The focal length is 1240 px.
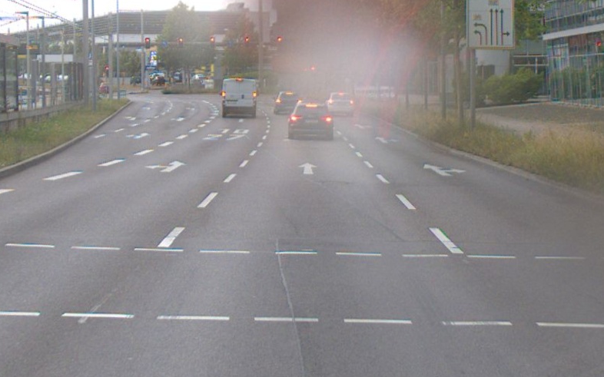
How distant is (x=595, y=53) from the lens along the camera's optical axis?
6792 centimetres

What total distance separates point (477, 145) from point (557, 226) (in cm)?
2079

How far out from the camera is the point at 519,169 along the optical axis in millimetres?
28368

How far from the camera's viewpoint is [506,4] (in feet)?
140

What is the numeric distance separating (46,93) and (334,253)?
47.7 m

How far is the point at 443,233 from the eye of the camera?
1543 cm

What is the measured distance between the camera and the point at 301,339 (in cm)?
840

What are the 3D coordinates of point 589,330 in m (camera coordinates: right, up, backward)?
(2.04, -0.96, -8.88)

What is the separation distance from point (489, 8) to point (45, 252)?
31.6 m

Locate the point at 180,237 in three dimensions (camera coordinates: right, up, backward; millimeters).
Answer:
(-1404, -542, -14390)

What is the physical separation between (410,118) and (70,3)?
25865 millimetres

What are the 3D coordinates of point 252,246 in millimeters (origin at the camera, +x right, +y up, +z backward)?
(-554, -607, -13810)

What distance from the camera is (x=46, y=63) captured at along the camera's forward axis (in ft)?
193

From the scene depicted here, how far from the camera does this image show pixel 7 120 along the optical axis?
4413 cm

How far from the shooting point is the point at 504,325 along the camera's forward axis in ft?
30.1

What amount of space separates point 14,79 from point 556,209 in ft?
105

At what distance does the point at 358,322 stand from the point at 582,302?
7.53ft

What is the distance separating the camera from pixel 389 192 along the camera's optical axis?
2244cm
